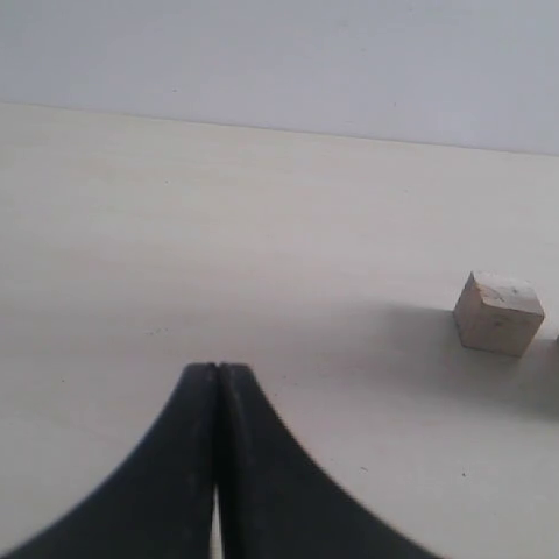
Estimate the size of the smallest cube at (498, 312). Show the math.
Actual span: about 5.1 cm
Endpoints: (487, 351), (509, 279)
Span in the image = sqrt((509 - 487)^2 + (351 - 279)^2) = 75 px
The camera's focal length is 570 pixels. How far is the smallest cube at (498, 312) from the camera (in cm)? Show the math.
Distance = focal length * actual span / span in the image = 570 * 5.1 / 75 = 38.8 cm
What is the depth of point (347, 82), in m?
0.649
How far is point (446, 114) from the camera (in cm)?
67.3
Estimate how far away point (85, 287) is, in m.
0.409
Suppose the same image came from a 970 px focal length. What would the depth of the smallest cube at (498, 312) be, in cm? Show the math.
Distance = focal length * actual span / span in the image = 970 * 5.1 / 75 = 66.0 cm
